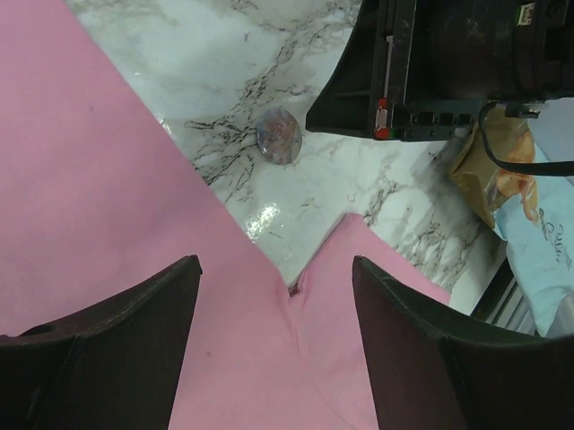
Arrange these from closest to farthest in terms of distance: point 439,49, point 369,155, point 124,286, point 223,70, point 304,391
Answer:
point 439,49 → point 124,286 → point 223,70 → point 304,391 → point 369,155

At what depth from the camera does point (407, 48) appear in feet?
0.509

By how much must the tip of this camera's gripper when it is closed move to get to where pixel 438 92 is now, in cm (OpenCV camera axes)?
(7.9, -8.1, 2.2)

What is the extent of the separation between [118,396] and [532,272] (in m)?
0.437

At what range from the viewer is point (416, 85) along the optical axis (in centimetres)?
16.4

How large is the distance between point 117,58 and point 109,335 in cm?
20.2

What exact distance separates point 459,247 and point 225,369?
302 millimetres

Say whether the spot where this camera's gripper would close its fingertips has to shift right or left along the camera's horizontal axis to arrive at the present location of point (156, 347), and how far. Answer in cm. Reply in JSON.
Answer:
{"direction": "left", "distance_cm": 3.2}

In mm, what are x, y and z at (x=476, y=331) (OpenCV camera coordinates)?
(38, 23, 71)

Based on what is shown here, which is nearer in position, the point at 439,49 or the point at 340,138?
the point at 439,49

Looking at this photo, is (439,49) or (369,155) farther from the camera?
(369,155)

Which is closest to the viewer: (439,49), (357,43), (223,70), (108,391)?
(108,391)

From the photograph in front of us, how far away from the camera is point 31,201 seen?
195mm

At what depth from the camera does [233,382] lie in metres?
0.263

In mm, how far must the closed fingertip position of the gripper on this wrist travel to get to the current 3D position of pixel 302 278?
147

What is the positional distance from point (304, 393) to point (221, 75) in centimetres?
26.3

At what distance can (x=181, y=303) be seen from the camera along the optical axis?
0.125m

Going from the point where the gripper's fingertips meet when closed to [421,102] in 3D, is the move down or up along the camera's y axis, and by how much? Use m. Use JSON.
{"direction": "up", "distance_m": 0.075}

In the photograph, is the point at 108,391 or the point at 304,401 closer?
the point at 108,391

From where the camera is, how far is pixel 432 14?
154 mm

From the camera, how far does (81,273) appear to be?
209 mm

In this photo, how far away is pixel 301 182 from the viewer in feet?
0.962

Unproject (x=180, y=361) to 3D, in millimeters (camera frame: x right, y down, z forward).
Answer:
(-39, 51, 126)

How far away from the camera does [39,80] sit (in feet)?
0.643

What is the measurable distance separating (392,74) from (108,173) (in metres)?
0.173

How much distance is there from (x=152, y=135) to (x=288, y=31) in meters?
0.142

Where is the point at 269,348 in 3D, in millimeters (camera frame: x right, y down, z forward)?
(-16, 102, 277)
